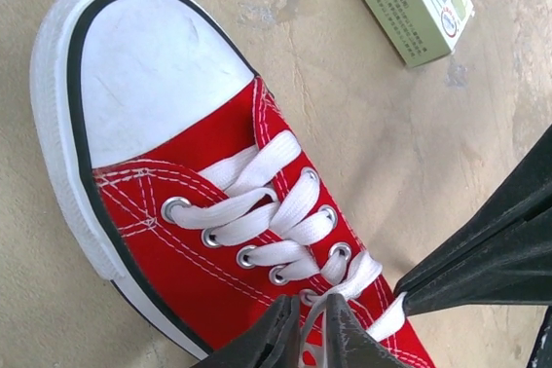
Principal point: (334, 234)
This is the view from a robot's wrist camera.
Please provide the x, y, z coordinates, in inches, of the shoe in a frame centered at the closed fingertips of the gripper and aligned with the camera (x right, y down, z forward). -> (-1.4, -1.2, -0.4)
